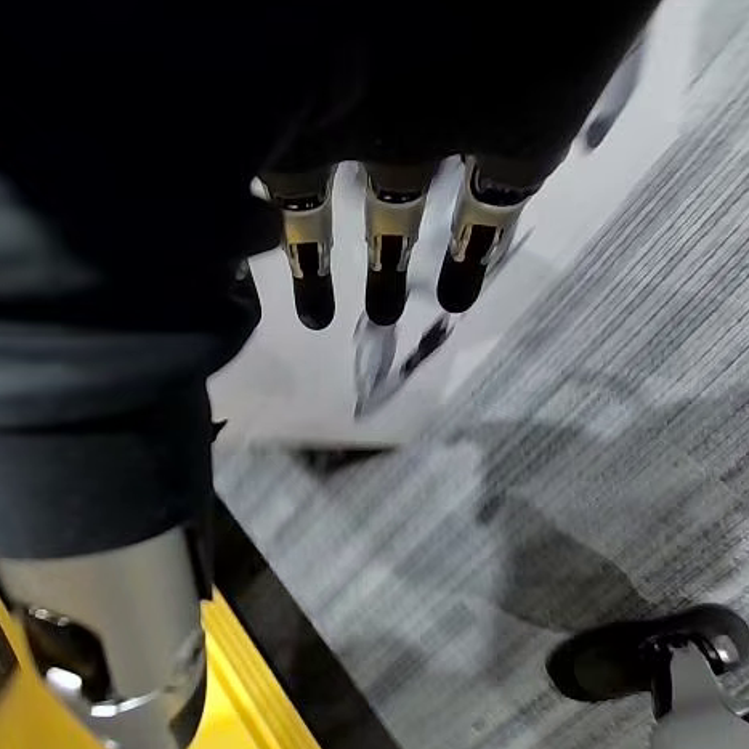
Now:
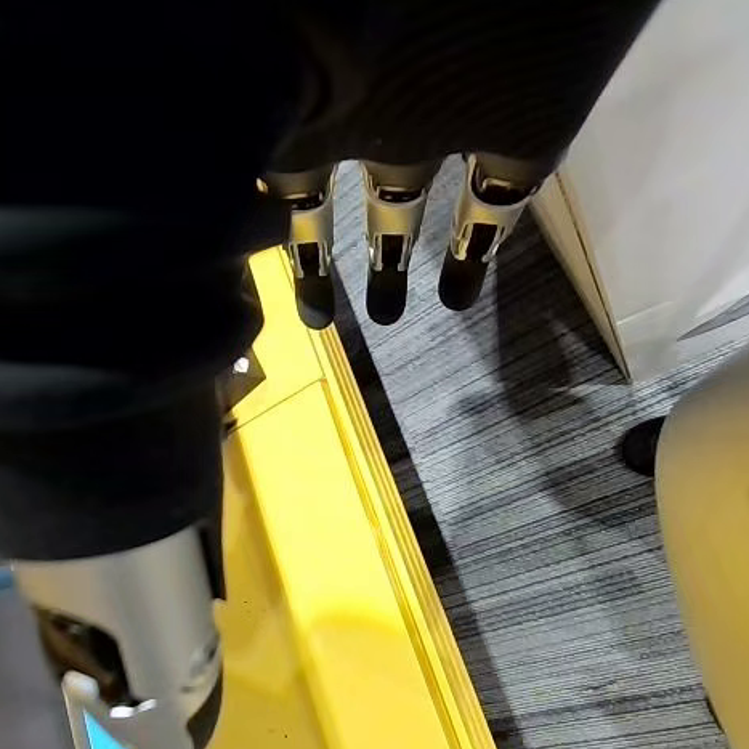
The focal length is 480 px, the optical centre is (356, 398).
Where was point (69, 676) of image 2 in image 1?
on the gripper
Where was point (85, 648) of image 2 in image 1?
on the gripper
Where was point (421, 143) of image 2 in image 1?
on the gripper
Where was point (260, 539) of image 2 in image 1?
hidden
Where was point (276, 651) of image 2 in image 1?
out of view
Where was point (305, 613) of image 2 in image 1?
out of view
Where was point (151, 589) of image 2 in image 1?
on the gripper
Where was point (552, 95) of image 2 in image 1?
on the gripper
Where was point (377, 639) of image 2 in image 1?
out of view
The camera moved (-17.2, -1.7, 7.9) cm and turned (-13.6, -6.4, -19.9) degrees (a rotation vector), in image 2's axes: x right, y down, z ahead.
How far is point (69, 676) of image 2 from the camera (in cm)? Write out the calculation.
In image 1: it moves with the camera, so can't triangulate
Estimated depth ≈ 7.2 cm
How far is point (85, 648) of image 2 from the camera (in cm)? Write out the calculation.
In image 1: it moves with the camera, so can't triangulate
Estimated depth ≈ 6.8 cm
